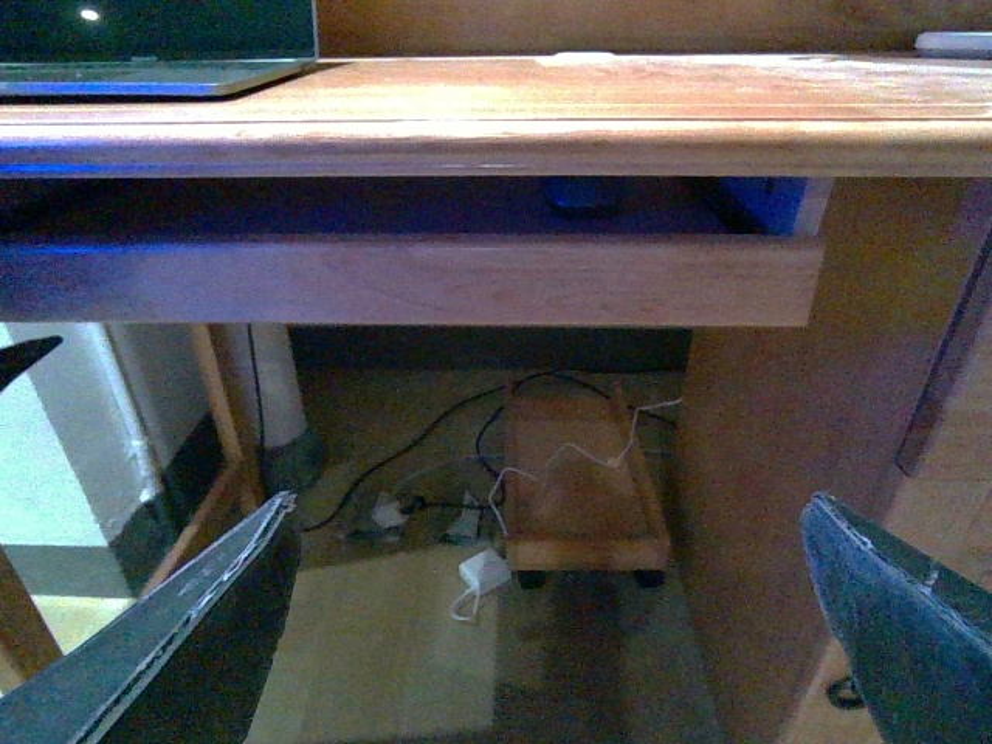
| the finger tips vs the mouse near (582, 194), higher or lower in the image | lower |
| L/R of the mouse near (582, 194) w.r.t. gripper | right |
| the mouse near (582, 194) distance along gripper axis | 10.3 inches |
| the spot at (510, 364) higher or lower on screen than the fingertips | higher |
